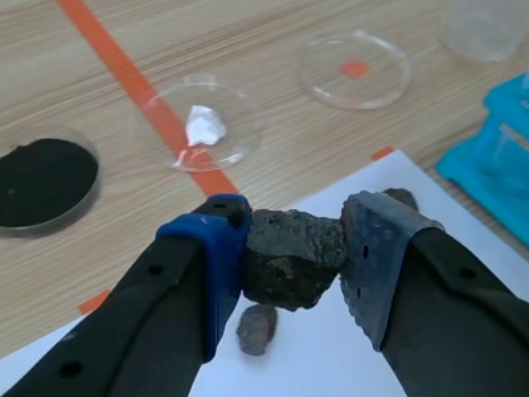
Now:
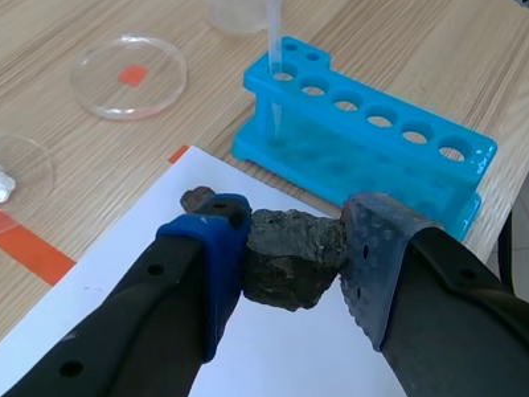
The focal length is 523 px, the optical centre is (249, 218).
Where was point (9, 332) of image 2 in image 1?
hidden
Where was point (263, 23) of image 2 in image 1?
[496, 55]
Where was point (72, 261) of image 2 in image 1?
hidden
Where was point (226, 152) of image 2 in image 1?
[430, 166]
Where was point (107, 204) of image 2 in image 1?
[304, 177]
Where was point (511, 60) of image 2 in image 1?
out of view
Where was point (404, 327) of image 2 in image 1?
on the gripper
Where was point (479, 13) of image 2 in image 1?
out of view
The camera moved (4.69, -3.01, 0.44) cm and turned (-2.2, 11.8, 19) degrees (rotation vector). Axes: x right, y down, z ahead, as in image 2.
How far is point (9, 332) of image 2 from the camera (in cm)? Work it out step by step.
Match in image 1: hidden, so can't triangulate
Depth by eye ≈ 29.5 cm
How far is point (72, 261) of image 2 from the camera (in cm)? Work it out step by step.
Match in image 1: hidden, so can't triangulate
Depth by eye ≈ 32.1 cm
